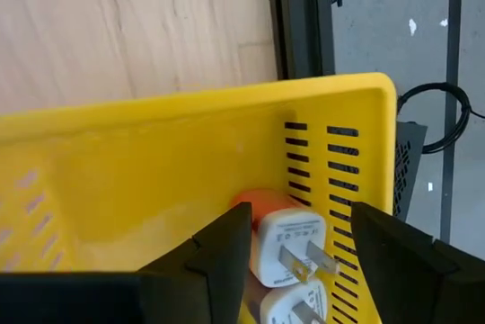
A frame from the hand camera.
the white plug seen at column 286, row 243 left-right offset (cm; use signs: + is right): -0.6
the yellow bin seen at column 164, row 171 distance (gripper tips) (cm): 6.1
vertical aim offset for the white plug seen at column 286, row 243, gripper frame (cm; use signs: + is up): -1.3
